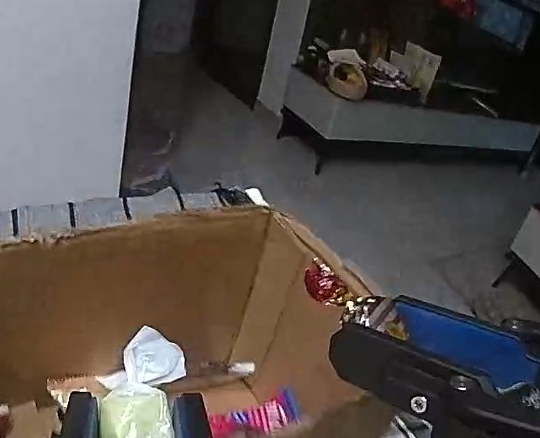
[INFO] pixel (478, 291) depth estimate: 201 cm.
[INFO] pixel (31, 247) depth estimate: 24 cm.
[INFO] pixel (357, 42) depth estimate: 252 cm.
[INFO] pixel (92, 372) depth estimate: 32 cm.
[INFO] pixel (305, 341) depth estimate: 32 cm.
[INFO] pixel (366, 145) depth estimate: 269 cm.
